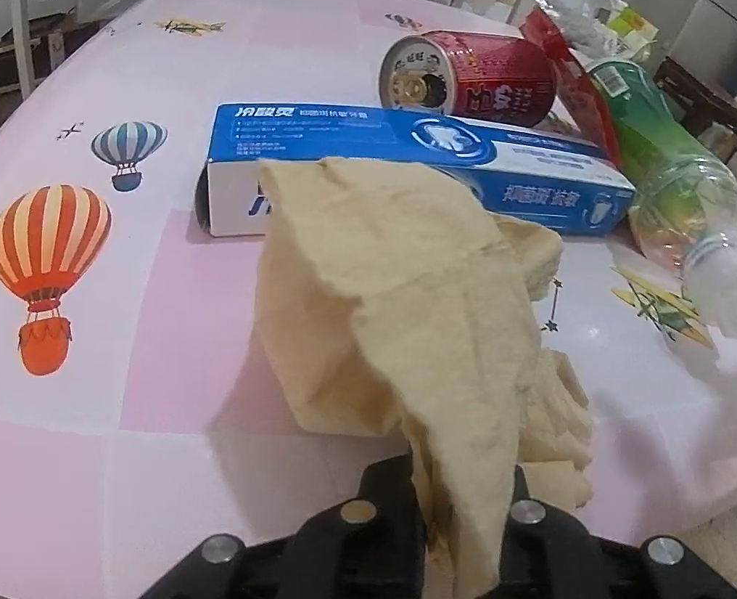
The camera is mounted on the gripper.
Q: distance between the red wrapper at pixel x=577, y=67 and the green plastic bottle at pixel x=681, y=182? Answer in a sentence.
Between the red wrapper at pixel x=577, y=67 and the green plastic bottle at pixel x=681, y=182, the distance is 0.082 metres.
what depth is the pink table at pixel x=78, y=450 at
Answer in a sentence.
The camera sees the pink table at pixel x=78, y=450 at a depth of 0.106 metres.
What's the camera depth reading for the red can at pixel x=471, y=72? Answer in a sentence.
The camera's distance to the red can at pixel x=471, y=72 comes out to 0.193 metres.
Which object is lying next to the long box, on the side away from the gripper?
A drink can is lying next to the long box.
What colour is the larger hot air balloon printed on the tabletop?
Orange and cream stripes
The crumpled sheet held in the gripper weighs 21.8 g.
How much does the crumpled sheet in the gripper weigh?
21.8 g
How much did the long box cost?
I can't tell the price of the box from the photo.
